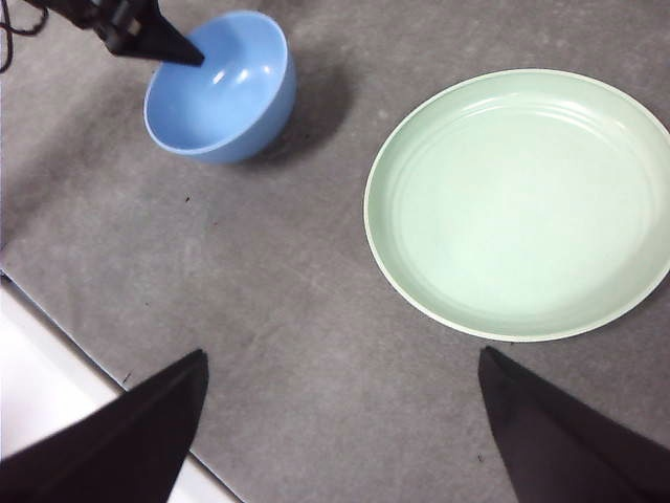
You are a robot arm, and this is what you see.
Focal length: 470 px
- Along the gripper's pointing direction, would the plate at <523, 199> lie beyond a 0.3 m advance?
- No
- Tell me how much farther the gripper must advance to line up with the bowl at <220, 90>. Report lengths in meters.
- About 0.358 m.
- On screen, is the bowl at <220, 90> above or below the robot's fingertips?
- In the frame, the bowl at <220, 90> is above the robot's fingertips.
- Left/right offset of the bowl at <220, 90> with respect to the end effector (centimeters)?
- Roughly 11.4 cm to the left.
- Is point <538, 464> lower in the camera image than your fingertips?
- Yes.
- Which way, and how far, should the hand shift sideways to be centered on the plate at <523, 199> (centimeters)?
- For the plate at <523, 199>: 12.5 cm to the right.
